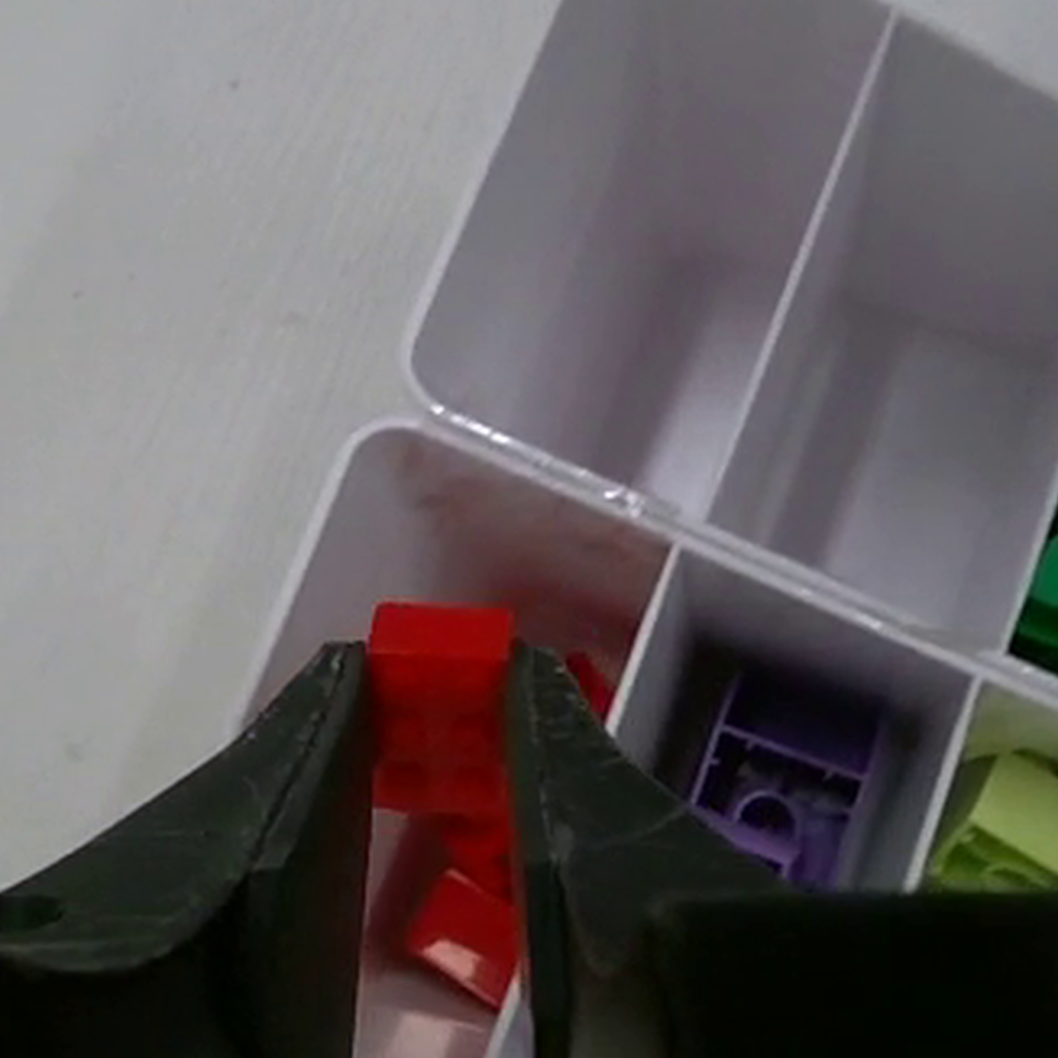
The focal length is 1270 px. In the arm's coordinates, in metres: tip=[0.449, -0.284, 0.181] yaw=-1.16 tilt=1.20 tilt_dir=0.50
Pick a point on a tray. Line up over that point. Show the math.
Tray: pixel (645, 166)
Going straight down, the gripper lands at: (435, 673)
Offset right in the picture ≈ 0.021 m
Offset up in the picture ≈ 0.123 m
Picture right, in the arm's axes = (cos(yaw), sin(yaw)) = (cos(-1.16), sin(-1.16)) = (0.399, -0.917)
Picture up, in the arm's axes = (-sin(yaw), cos(yaw)) = (0.917, 0.399)
Move = offset right × picture right + offset up × picture up = 0.021 × (0.399, -0.917) + 0.123 × (0.917, 0.399) = (0.121, 0.030) m
New position = tip + move = (0.449, -0.284) + (0.121, 0.030) = (0.570, -0.254) m
Length of the move = √(0.121² + 0.030²) = 0.125 m
Lined up before moving (within 0.02 m)? 0.125 ≥ 0.02, so no
